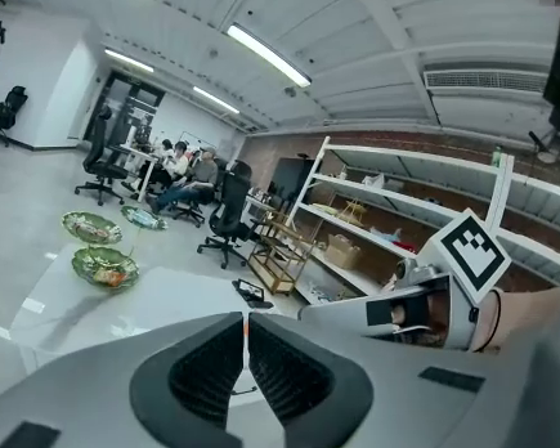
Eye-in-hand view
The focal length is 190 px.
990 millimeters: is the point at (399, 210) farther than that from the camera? Yes.
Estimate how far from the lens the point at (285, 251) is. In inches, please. Approx. 82.2 inches.
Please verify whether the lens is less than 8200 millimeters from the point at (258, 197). Yes.
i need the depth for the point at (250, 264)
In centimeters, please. Approx. 242.4 centimeters.
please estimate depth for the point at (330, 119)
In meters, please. Approx. 3.533 meters.
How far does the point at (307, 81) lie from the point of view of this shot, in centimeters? Approx. 217.7 centimeters.
